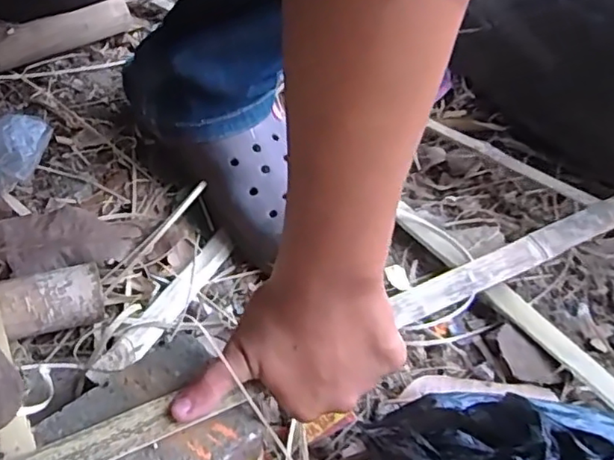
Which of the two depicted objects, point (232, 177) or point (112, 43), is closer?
point (232, 177)

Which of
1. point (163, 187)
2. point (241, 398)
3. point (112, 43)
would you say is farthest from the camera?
point (112, 43)

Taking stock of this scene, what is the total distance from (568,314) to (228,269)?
27.3cm

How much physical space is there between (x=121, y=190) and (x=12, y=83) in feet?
0.598

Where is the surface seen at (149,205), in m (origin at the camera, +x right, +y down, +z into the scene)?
(-0.145, -0.022, 0.519)

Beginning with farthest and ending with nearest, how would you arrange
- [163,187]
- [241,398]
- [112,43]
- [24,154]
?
[112,43], [163,187], [24,154], [241,398]

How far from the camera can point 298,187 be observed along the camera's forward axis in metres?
0.301

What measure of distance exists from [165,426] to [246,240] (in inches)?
7.58

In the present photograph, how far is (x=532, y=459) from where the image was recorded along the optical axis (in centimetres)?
36.6

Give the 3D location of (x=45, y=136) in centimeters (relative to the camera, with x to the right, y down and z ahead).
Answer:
(-23.2, -8.3, 48.5)

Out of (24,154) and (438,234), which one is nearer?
(24,154)

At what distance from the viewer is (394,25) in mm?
248

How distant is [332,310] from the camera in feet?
1.080

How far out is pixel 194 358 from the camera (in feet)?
1.238

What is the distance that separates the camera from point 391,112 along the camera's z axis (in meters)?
0.267

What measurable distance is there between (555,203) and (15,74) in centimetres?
54.1

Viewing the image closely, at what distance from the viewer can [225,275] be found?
490mm

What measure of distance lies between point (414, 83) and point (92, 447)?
0.249 meters

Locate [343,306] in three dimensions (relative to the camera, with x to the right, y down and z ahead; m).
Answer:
(0.016, 0.041, 0.331)

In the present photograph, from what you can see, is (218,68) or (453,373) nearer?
(218,68)

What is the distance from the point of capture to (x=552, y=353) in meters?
0.475

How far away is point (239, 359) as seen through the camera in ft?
1.132

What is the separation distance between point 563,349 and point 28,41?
565 millimetres
